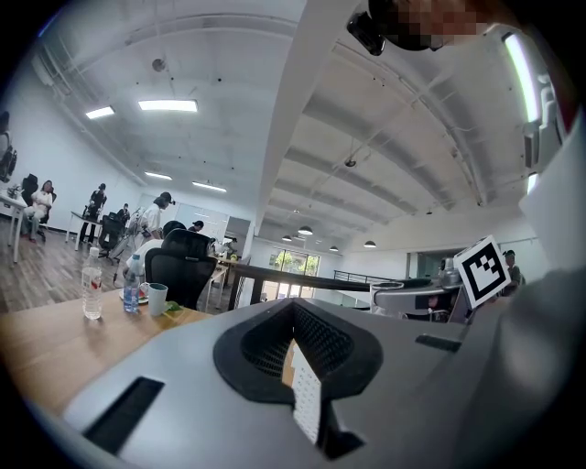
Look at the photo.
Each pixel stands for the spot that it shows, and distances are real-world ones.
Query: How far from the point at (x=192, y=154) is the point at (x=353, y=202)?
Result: 5.90 meters
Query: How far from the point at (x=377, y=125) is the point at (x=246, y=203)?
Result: 4.83 meters
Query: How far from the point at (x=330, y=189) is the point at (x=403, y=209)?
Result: 2.78 meters
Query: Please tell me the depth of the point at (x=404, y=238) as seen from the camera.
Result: 4.57 meters
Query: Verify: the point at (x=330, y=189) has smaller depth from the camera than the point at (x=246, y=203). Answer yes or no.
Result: yes
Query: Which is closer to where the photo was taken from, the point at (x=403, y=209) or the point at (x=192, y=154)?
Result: the point at (x=192, y=154)
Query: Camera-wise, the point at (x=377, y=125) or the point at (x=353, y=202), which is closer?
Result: the point at (x=377, y=125)
